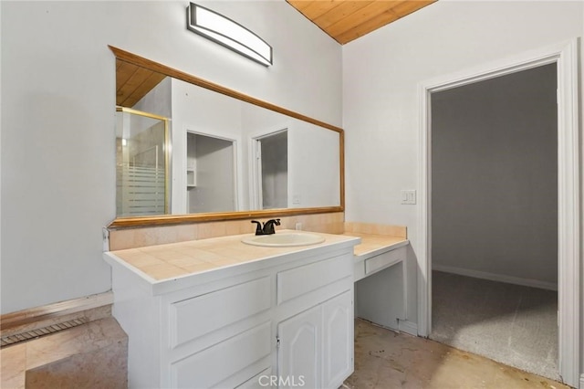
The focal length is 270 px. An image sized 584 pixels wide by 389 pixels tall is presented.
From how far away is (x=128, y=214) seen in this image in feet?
4.13

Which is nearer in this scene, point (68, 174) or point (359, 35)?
point (68, 174)

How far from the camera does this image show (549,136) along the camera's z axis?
9.92 feet

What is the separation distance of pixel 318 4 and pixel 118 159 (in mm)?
1796

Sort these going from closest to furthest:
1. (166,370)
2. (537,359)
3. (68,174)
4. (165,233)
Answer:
(166,370) < (68,174) < (165,233) < (537,359)

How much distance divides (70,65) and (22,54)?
14 cm

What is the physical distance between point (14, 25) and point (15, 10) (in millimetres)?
57

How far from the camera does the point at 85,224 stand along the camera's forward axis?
1.14 m

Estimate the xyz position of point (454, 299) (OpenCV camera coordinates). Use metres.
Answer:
(1.65, 1.07, 2.78)

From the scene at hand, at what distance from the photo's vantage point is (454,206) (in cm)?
371

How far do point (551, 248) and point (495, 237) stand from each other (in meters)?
0.50

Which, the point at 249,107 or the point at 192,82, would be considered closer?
the point at 192,82

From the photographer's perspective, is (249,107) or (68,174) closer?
(68,174)

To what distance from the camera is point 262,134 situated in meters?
1.87

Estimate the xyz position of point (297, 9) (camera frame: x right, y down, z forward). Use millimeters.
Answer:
(39, -1440, 2139)

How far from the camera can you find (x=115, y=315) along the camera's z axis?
3.83ft

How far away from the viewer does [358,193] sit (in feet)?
7.95

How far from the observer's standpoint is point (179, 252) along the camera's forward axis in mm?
1184

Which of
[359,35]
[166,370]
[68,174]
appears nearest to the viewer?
[166,370]

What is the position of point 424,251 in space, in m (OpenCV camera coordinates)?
(1.00, 0.43, 2.06)

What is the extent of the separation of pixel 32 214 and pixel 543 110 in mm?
4411

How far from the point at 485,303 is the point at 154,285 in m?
3.07

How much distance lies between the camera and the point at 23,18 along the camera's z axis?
1.02 m
